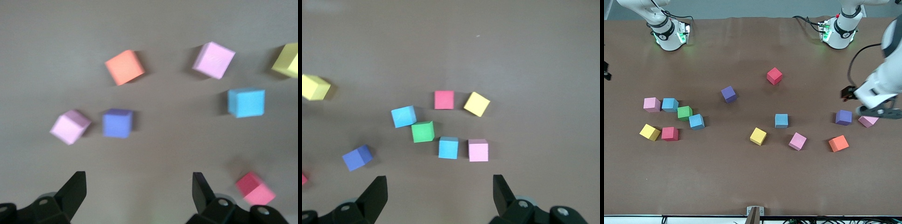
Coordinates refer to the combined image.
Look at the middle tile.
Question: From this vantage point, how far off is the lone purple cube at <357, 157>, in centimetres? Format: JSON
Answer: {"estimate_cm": 60.8}

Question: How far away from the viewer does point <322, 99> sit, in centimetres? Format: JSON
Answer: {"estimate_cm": 65.4}

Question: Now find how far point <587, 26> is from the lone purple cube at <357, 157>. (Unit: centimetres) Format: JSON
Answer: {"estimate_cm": 88.7}

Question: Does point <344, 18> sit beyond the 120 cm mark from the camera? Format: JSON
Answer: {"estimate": false}

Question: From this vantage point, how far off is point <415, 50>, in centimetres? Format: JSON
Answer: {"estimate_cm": 62.7}

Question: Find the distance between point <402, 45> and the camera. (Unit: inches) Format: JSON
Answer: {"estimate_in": 24.7}

